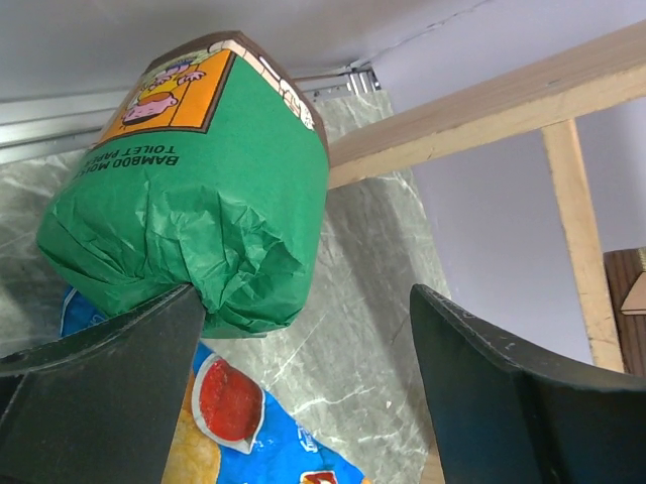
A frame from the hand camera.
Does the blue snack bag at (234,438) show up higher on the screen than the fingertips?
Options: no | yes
no
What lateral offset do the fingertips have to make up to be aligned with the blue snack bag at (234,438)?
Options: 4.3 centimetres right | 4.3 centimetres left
4.3 centimetres left
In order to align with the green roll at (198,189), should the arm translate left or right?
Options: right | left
left
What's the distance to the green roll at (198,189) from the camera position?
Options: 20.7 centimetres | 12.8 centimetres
12.8 centimetres
